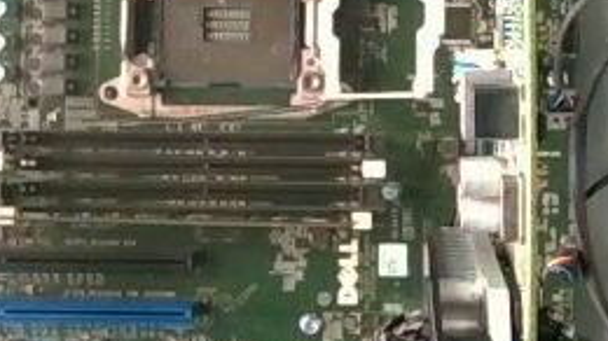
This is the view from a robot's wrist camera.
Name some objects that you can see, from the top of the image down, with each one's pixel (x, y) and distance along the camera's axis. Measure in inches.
1. black RAM slot: [183, 143], 14.6 in
2. black RAM slot: [57, 159], 14.5 in

